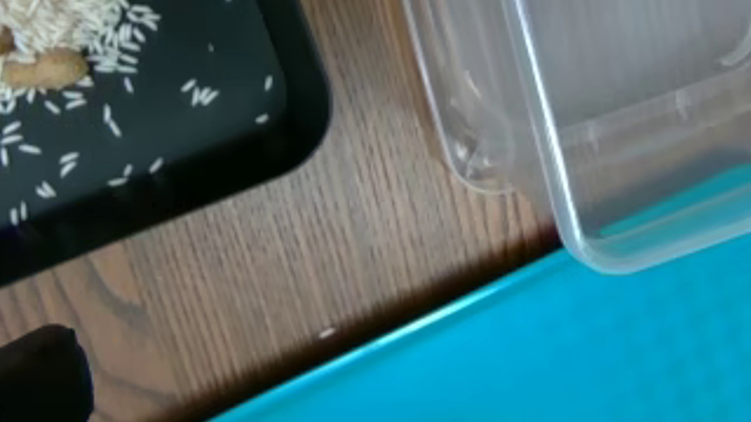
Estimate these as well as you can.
claw alignment to the teal tray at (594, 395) (cm) = 6.6 right, 20.7 down
the teal tray depth estimate (cm) = 35.5
